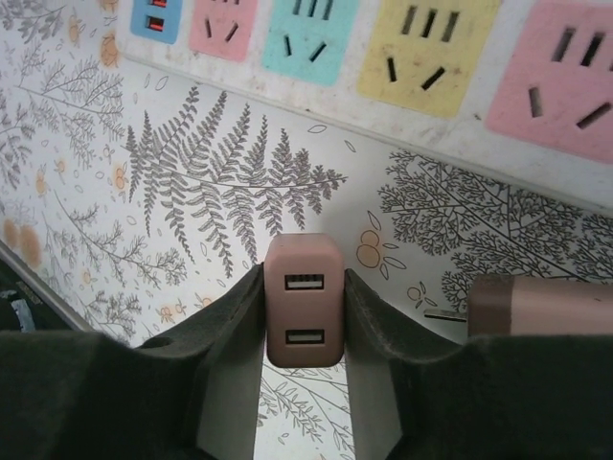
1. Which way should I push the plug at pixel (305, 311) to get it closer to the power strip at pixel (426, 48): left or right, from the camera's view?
right
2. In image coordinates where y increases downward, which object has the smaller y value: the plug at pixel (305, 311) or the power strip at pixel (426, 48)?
the power strip
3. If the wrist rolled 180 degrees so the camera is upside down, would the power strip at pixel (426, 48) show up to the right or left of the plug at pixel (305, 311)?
left
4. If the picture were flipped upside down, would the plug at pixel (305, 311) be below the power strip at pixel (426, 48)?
no
